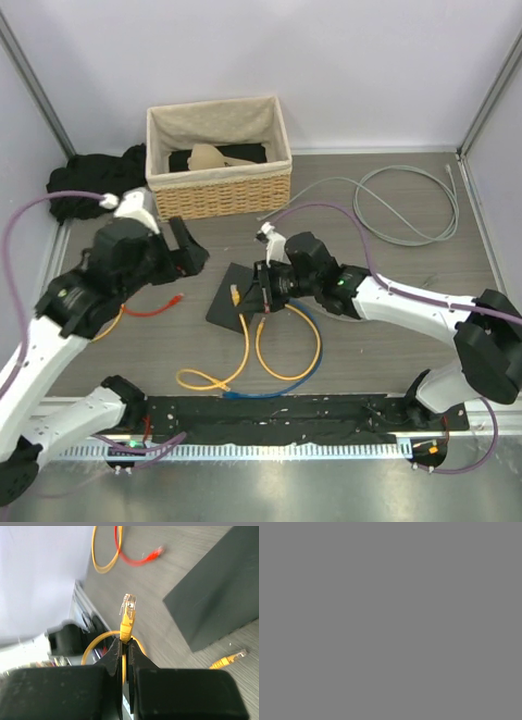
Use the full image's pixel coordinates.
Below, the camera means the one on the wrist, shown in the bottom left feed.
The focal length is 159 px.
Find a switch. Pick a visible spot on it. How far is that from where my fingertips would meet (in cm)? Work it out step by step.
Where the fingertips would meet: pixel (127, 642), depth ≈ 14.9 cm
Switch: pixel (218, 603), depth ≈ 19.3 cm
Forward = object depth - fingertip depth = 19.3 - 14.9 = 4.4 cm
Right of the fingertips ≈ 11.2 cm
Down from the fingertips ≈ -4.2 cm
Straight-line distance = √(forward² + right² + down²) = √(4.4² + 11.2² + (-4.2)²) = 12.7 cm
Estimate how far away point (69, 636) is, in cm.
37.6
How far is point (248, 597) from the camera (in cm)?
16.9
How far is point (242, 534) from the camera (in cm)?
17.0
